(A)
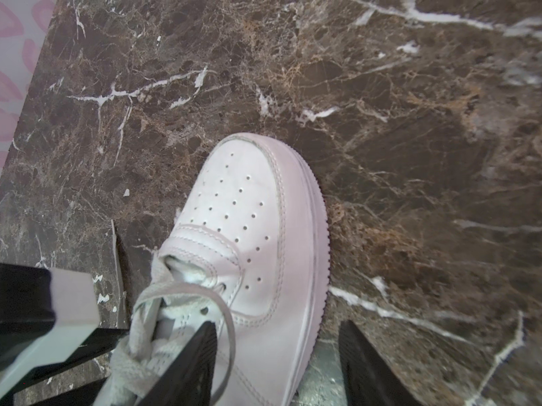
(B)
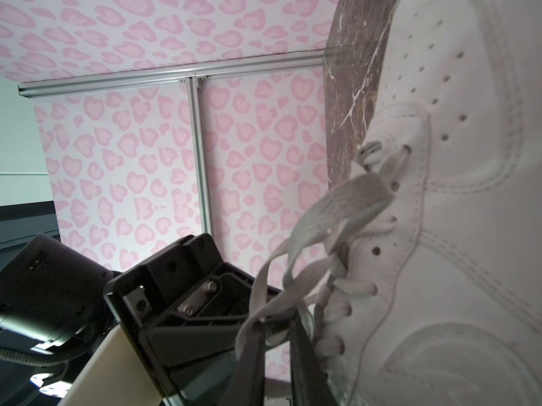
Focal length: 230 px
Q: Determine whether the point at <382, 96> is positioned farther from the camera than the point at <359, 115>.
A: nope
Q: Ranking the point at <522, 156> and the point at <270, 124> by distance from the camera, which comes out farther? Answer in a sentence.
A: It would be the point at <270, 124>.
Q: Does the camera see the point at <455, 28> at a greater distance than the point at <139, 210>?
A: nope
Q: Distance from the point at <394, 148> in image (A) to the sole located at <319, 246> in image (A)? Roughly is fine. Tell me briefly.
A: 0.08 metres or so.
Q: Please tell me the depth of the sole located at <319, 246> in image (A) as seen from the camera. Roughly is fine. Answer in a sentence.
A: It's 0.14 metres away.
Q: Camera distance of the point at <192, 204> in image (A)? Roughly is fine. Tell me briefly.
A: 0.13 metres from the camera.
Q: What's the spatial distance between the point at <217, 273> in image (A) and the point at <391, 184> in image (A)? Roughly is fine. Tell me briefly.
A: ~0.11 metres
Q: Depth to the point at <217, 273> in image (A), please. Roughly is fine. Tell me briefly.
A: 0.11 metres from the camera.
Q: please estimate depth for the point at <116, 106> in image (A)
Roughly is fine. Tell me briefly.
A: 0.29 metres, roughly.
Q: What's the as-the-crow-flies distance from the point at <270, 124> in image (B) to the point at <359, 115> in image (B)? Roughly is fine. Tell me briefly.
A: ~0.42 metres
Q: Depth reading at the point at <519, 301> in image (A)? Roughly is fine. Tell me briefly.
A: Close to 0.11 metres.
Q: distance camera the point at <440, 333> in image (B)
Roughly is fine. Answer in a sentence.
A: I'd say 0.07 metres.
